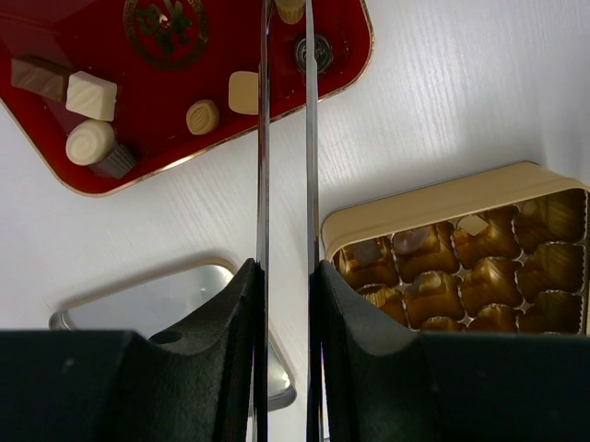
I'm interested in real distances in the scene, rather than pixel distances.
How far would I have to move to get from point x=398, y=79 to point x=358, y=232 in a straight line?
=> 110 millimeters
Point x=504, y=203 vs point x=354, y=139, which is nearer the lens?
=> point x=504, y=203
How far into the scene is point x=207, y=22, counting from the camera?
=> 233 millimeters
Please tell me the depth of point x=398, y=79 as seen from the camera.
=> 250 millimeters
